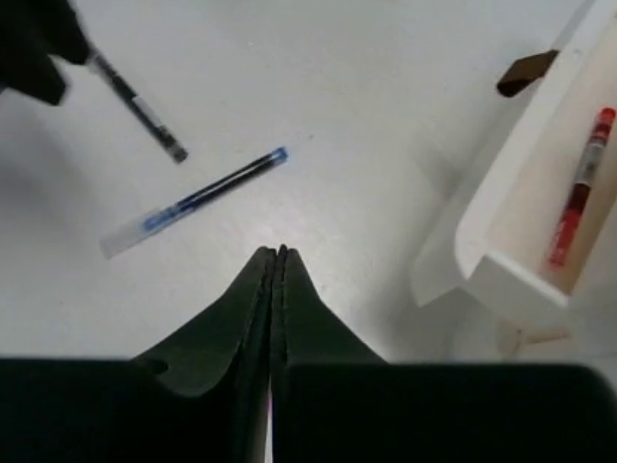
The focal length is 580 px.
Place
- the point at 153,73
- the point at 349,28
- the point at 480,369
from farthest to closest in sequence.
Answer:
the point at 349,28
the point at 153,73
the point at 480,369

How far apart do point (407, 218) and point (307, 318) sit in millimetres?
327

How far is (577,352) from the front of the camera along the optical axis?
0.252 m

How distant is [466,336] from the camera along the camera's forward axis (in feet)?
1.227

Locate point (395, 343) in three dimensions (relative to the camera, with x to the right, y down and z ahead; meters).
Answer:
(0.058, 0.074, 0.391)

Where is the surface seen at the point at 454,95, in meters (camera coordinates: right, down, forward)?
(0.115, -0.107, 0.449)

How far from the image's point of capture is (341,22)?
1.501ft

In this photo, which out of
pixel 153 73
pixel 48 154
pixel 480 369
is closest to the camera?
pixel 480 369

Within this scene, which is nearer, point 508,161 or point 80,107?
point 508,161

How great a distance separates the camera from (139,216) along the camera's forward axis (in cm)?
39.7

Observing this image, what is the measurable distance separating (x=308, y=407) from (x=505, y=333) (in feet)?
1.032

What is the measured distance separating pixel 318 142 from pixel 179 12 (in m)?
0.153

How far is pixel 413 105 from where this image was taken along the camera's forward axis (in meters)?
0.443

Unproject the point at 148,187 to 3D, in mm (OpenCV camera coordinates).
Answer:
(-112, -31, 403)

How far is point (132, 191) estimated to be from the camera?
401mm

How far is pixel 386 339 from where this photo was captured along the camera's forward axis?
0.392m

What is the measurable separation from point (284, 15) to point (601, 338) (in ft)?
1.110

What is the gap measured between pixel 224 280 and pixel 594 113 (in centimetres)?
25.9

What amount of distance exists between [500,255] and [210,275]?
0.203m

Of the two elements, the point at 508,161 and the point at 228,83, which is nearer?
the point at 508,161

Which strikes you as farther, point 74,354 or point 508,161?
point 74,354

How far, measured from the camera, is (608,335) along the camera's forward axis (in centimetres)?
22.4

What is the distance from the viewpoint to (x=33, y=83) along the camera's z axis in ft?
0.809
